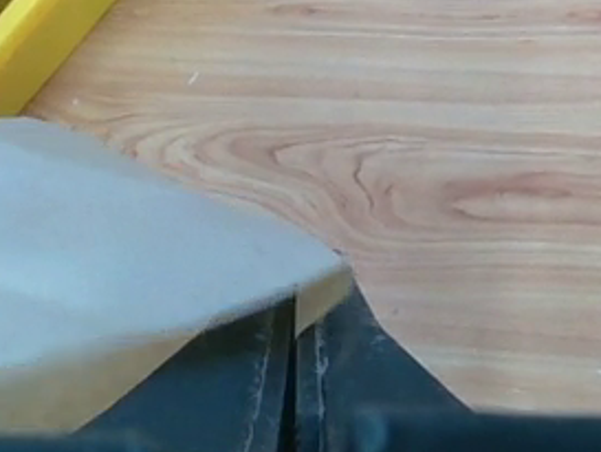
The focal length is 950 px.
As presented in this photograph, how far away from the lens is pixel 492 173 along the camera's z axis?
38.8cm

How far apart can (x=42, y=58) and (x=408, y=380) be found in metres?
0.39

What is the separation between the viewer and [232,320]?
11.1 centimetres

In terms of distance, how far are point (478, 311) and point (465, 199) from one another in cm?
4.6

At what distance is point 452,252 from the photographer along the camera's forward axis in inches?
15.28

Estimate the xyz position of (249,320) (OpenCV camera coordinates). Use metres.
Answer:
(-0.006, 0.011, 0.111)

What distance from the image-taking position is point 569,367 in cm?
36.5

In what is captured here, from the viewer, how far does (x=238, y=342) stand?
103 millimetres

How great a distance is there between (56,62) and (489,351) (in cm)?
25.0

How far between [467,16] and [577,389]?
0.525 ft

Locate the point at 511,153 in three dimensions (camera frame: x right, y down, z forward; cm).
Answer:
(8.6, -3.0, 38.6)

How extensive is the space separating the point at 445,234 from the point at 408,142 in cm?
4.3

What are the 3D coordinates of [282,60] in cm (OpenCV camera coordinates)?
(-0.8, -7.6, 42.9)

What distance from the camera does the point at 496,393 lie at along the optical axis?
14.68 inches

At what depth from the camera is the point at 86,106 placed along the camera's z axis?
0.46 metres

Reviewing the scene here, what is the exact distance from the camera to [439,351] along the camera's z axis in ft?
1.26

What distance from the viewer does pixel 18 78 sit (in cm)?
44.9
